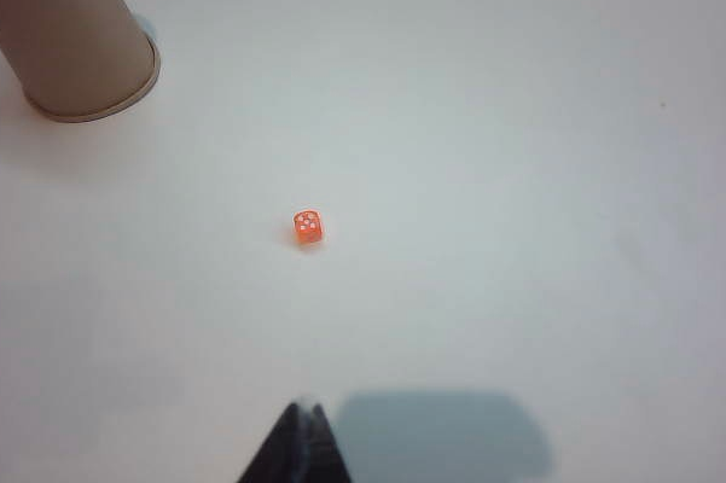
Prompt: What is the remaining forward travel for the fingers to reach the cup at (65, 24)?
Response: approximately 0.197 m

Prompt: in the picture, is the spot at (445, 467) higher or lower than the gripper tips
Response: lower

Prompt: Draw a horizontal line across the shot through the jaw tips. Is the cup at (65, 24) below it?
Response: no

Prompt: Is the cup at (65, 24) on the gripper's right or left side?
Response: left

